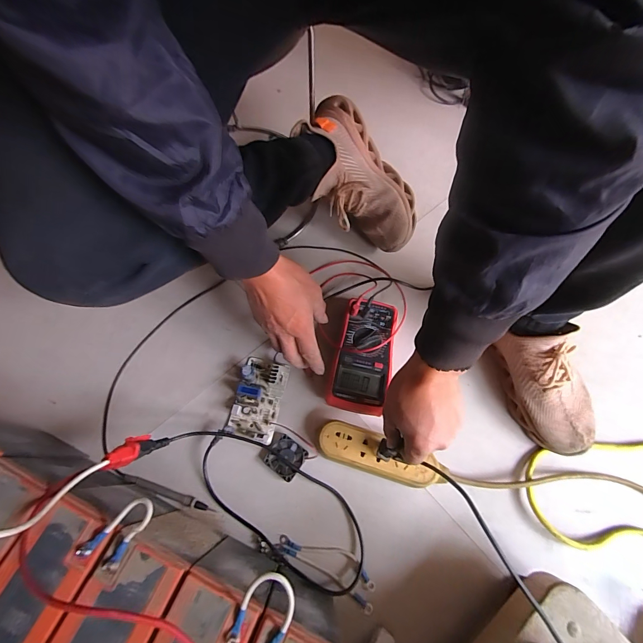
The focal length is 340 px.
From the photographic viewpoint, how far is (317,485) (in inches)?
18.93

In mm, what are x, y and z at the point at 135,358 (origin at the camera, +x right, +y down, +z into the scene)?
(-302, 60, 550)

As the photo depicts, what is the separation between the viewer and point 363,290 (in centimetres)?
57.9

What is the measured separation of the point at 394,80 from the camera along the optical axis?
818 mm

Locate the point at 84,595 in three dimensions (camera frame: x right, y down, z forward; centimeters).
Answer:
(-20.6, 23.8, 29.4)

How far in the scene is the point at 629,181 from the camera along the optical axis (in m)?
0.193

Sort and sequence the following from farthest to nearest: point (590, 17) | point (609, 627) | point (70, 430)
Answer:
1. point (70, 430)
2. point (609, 627)
3. point (590, 17)

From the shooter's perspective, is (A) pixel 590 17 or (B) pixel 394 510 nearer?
(A) pixel 590 17

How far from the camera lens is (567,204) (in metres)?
0.212

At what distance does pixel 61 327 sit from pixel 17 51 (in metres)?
0.473

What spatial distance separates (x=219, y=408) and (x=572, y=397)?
0.527m

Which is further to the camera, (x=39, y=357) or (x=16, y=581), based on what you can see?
(x=39, y=357)

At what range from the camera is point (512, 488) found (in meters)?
0.490

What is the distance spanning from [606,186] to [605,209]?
1.5 cm

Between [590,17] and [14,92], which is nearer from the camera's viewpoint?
[590,17]

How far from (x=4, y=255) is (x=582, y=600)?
0.667 meters

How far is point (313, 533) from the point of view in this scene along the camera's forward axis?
0.458 meters

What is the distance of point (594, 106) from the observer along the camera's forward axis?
0.177 metres

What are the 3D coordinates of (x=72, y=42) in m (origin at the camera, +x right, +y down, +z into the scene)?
(-0.138, -0.155, 0.188)

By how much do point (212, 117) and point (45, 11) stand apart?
10.0 centimetres

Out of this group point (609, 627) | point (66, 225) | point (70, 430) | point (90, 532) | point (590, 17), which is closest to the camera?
point (590, 17)

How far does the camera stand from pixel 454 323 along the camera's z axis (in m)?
0.301

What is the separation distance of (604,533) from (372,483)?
32.7 centimetres
